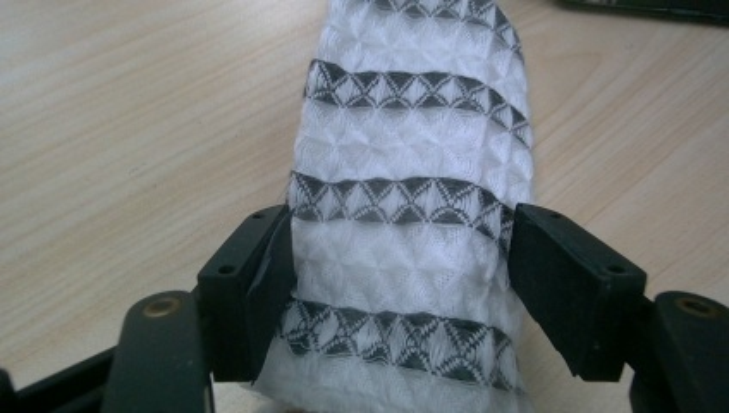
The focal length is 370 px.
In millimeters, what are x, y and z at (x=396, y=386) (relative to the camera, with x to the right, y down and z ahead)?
(7, 41, 84)

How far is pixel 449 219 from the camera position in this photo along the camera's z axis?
3.72 inches

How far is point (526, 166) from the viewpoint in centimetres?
11.5

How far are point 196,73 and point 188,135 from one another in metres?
0.031

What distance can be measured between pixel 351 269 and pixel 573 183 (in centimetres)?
8.9

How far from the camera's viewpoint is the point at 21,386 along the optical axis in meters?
0.111

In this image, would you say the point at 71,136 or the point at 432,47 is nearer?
the point at 432,47

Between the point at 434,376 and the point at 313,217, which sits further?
the point at 313,217

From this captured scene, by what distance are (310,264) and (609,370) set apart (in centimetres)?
6.9

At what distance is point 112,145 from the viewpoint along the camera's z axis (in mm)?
143

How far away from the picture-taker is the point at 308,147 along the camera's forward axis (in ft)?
0.365

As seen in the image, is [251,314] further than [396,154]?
No

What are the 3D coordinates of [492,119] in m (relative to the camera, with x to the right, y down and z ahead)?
(0.038, -0.026, 0.110)

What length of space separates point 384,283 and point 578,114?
0.108m

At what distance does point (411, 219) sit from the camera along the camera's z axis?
0.319 feet

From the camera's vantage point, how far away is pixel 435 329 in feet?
0.280

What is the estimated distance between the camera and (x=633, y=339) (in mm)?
64

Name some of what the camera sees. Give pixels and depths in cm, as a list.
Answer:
- folded white cloth (404,172): 10.3 cm
